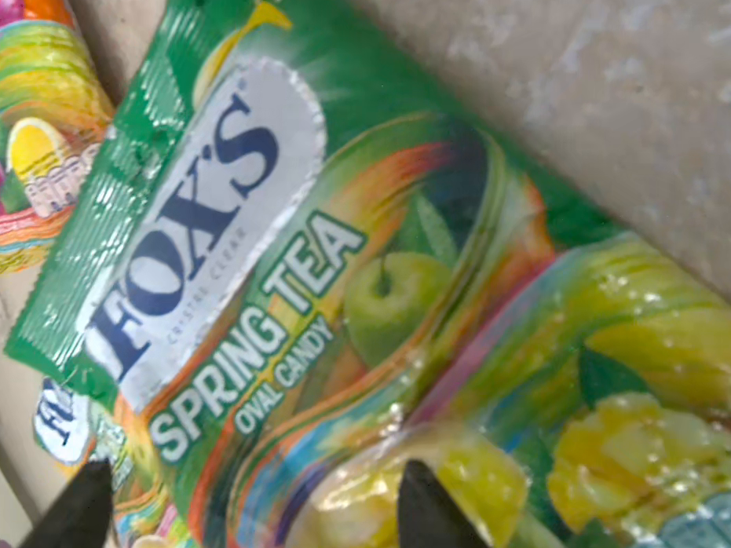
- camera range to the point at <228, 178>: 11.4cm.
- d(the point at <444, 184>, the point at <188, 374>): 7.3cm.
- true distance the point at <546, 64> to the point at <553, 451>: 6.6cm.
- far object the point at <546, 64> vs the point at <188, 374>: The point at <188, 374>.
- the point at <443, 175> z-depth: 10.4cm.
